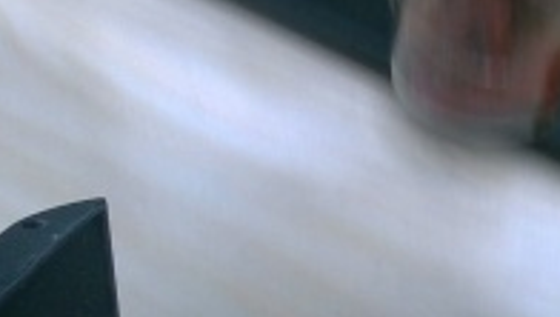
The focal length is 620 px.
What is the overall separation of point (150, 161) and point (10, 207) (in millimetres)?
46

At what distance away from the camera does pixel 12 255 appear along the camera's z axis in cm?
7.3

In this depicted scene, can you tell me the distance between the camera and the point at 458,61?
0.580 feet

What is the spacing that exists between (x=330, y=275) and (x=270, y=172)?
0.044m

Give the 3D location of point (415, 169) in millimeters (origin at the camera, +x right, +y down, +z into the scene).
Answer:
(47, 4, 211)

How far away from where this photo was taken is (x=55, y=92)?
0.795 feet

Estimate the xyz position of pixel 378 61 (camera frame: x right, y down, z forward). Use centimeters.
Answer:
(3.6, -3.5, 22.6)

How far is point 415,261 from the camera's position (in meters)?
0.190

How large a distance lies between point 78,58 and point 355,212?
0.127m

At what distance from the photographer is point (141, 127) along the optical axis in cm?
22.9

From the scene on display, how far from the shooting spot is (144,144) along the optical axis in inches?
8.87

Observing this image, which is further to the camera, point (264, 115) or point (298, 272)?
point (264, 115)

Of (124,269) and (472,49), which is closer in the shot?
(472,49)

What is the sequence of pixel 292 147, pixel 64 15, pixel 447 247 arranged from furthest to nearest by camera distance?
1. pixel 64 15
2. pixel 292 147
3. pixel 447 247

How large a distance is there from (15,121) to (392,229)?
0.141 m

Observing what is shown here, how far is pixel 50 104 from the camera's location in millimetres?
239

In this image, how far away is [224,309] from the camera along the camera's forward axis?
18.6 cm

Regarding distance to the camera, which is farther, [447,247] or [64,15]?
[64,15]

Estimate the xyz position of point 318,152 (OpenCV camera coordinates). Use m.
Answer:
(0.014, -0.002, 0.218)

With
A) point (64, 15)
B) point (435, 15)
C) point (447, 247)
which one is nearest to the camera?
point (435, 15)

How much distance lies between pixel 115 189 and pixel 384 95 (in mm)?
101

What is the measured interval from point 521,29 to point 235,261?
108 millimetres

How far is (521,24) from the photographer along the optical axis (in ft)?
0.527
